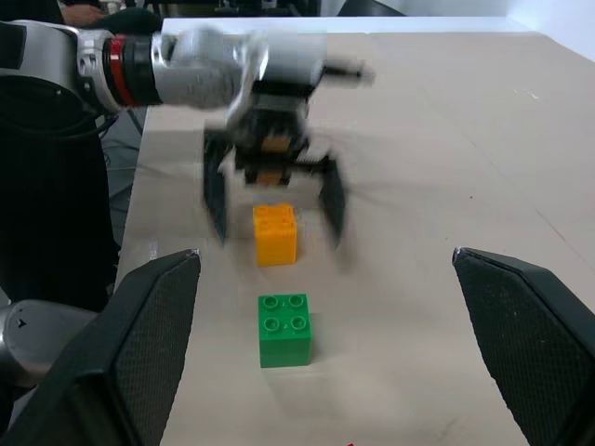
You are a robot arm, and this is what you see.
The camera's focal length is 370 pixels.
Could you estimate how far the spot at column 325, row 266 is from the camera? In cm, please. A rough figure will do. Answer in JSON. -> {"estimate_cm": 28}
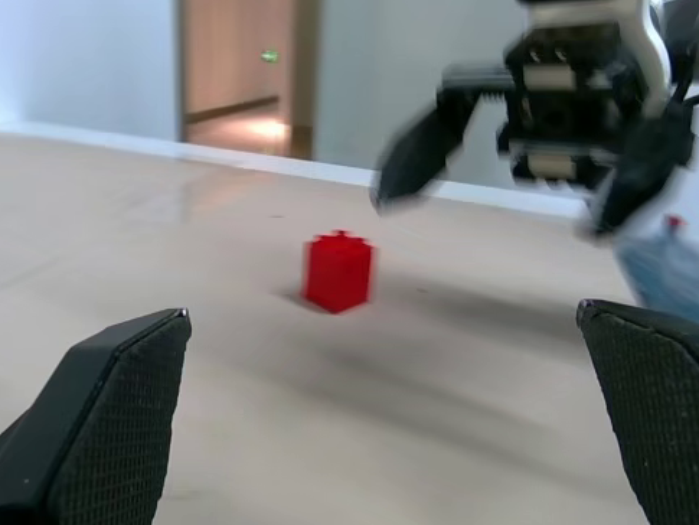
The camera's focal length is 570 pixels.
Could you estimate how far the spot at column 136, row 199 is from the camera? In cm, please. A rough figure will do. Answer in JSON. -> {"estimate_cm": 52}
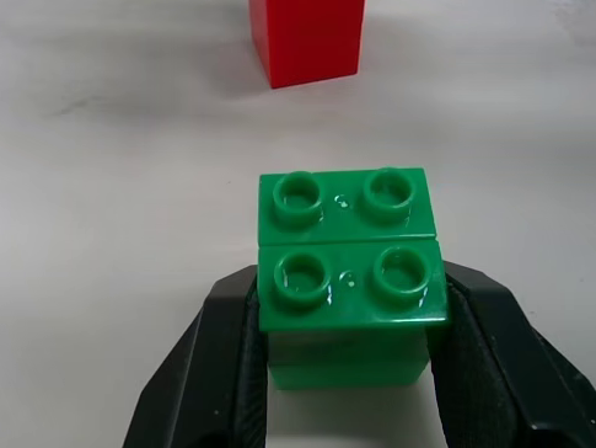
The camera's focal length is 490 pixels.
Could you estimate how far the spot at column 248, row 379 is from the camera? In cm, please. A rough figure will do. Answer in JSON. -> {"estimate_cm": 7}
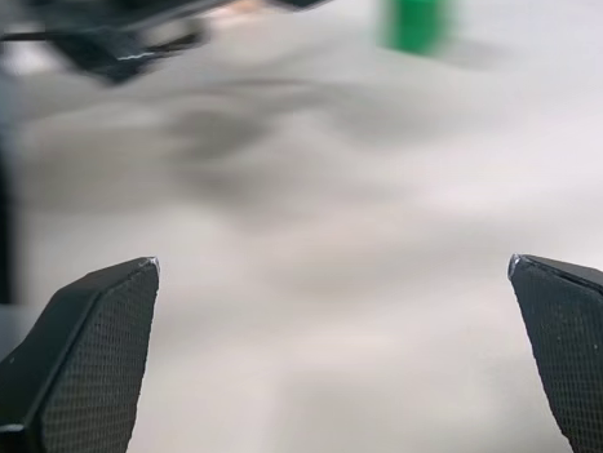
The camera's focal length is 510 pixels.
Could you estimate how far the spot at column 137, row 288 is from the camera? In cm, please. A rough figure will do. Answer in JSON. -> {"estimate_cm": 9}
